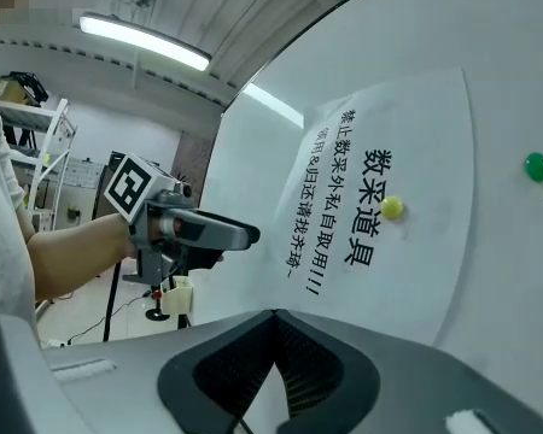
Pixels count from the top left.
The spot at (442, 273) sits 0.10 m from the camera.
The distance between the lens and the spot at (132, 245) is 0.20 m.
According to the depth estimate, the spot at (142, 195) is 0.18 m from the camera.
